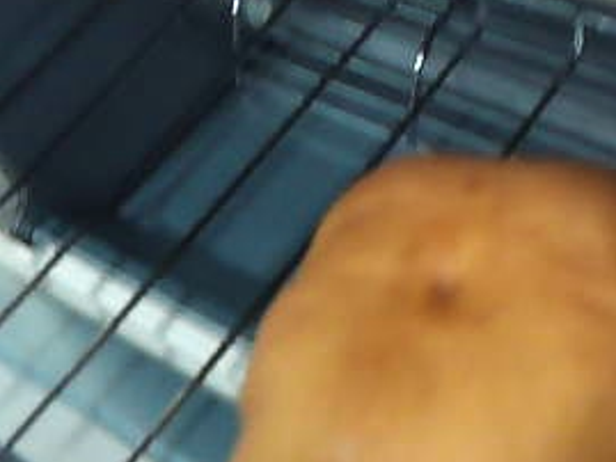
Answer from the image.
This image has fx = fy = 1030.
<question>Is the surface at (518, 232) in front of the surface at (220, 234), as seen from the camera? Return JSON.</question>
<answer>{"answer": true}</answer>
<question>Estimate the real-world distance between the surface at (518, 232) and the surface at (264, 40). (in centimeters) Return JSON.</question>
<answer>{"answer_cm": 20.3}</answer>
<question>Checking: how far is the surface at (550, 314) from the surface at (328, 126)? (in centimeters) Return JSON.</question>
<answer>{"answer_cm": 19.2}</answer>
